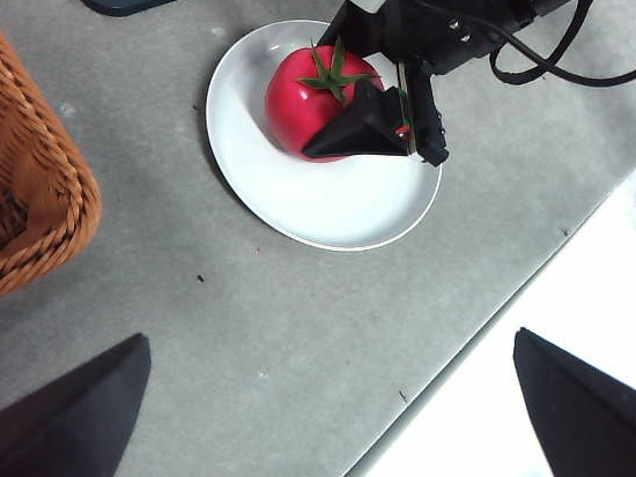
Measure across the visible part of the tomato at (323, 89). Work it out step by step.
Physical size ~ 7.6 cm
Endpoints: (288, 150), (346, 51)
Size in the image = sqrt((346 - 288)**2 + (150 - 51)**2) = 115 px
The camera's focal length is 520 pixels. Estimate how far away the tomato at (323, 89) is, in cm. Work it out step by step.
Depth = focal length * physical size / size in the image = 520 * 7.6 / 115 = 34.4 cm
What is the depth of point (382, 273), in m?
0.388
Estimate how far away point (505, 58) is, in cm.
51.5
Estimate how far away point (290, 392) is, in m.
0.336
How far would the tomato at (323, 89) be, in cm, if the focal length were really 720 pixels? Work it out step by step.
Depth = focal length * physical size / size in the image = 720 * 7.6 / 115 = 47.6 cm
